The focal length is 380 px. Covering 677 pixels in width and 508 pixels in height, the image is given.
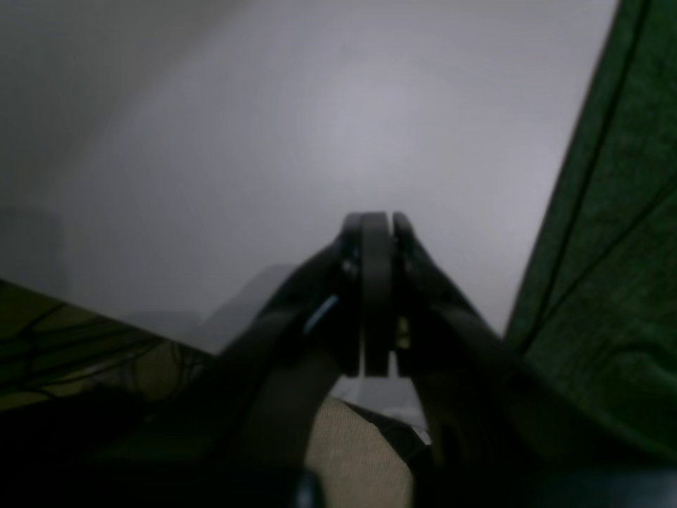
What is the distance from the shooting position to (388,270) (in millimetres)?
97

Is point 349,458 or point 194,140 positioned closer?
point 194,140

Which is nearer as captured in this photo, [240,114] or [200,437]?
[200,437]

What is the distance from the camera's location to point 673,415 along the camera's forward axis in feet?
0.547

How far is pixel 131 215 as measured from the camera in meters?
0.220

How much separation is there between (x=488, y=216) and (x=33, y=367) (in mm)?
538

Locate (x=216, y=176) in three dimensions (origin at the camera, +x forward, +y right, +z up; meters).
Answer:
(0.214, -0.065, 0.042)

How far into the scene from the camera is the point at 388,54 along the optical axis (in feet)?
0.662

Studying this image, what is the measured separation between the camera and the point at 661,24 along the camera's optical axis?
17.7 cm

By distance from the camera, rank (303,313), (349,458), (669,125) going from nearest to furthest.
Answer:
1. (303,313)
2. (669,125)
3. (349,458)

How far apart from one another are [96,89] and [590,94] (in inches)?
10.40

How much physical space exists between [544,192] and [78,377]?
0.651 meters

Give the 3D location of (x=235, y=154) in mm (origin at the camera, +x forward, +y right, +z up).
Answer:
(213, -55, 54)

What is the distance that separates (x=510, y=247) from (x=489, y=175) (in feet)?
0.125

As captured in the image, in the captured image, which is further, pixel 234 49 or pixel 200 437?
pixel 234 49

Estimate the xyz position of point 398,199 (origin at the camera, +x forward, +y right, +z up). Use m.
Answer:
(0.198, 0.031, 0.028)

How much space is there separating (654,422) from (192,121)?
0.922ft

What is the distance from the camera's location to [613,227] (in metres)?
0.176

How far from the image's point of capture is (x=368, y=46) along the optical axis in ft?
0.669

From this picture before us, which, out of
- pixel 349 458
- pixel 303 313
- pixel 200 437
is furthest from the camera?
pixel 349 458

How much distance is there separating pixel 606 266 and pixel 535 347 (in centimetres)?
5.3

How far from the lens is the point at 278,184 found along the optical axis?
0.686ft

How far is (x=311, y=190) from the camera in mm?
206
